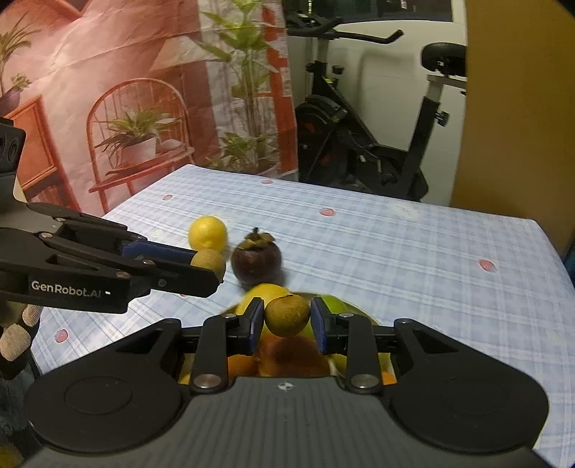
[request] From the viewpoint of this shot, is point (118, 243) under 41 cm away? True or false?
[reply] true
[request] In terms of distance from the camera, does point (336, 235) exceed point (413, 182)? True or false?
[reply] false
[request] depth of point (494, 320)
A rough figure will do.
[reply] 19 cm
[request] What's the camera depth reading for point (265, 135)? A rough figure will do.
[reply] 108 cm
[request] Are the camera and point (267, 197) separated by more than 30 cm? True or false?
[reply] true
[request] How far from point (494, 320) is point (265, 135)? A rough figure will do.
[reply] 106 cm
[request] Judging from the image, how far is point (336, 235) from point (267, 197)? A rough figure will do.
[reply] 16 cm
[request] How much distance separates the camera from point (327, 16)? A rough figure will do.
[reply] 114 cm
